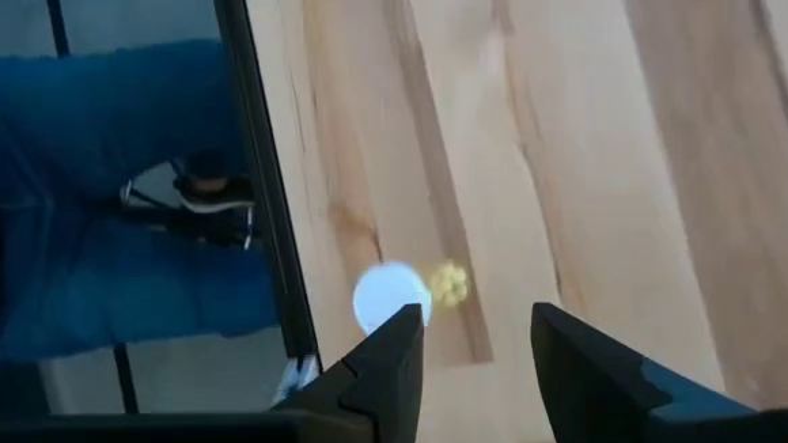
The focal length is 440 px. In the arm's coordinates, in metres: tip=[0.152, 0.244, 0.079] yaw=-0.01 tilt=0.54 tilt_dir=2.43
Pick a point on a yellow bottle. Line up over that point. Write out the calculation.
Yellow bottle: pixel (396, 292)
Going straight down, the gripper lands at: (554, 282)
Offset right in the image ≈ -0.042 m
Offset up in the image ≈ 0.001 m
Image right, in the arm's axes = (cos(yaw), sin(yaw)) = (cos(-0.01), sin(-0.01)) = (1.000, -0.010)
Image up, in the arm's axes = (-sin(yaw), cos(yaw)) = (0.010, 1.000)
Move = offset right × image right + offset up × image up = -0.042 × (1.000, -0.010) + 0.001 × (0.010, 1.000) = (-0.042, 0.001) m
Goal = tip + move = (0.152, 0.244) + (-0.042, 0.001) = (0.110, 0.245) m
Distance to move = √((-0.042)² + 0.001²) = 0.042 m
Lined up before moving (within 0.02 m)? 0.042 ≥ 0.02, so no
